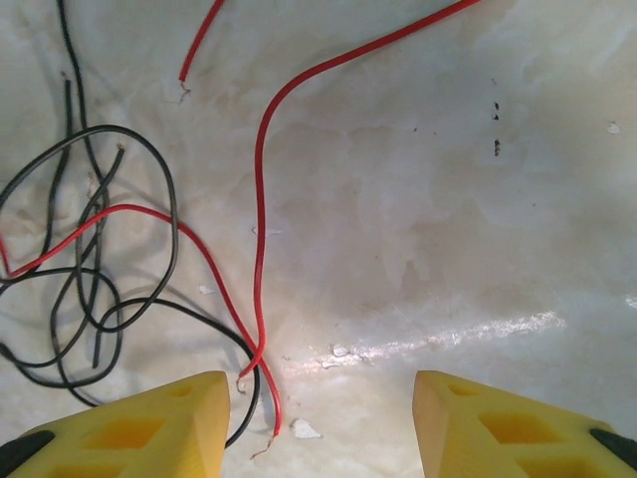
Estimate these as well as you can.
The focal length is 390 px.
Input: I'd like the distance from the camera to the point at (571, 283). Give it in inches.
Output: 6.3 inches
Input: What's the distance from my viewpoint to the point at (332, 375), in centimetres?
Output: 20.7 centimetres
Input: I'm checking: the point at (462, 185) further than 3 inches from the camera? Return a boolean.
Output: True
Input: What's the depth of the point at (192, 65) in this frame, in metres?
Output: 0.193 metres
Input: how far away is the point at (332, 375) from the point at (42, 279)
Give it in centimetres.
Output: 21.0 centimetres
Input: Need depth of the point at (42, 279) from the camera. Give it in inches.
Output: 10.4 inches
